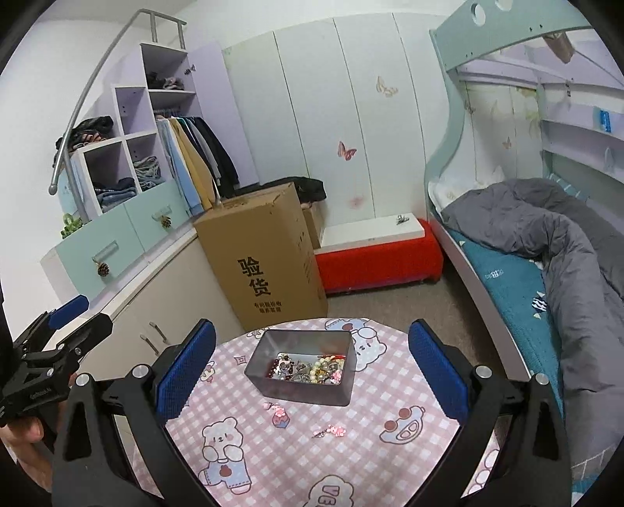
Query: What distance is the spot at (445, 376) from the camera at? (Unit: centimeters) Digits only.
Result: 6.9
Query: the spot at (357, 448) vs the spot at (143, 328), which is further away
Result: spot at (143, 328)
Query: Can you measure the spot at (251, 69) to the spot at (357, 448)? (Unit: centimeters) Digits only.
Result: 182.5
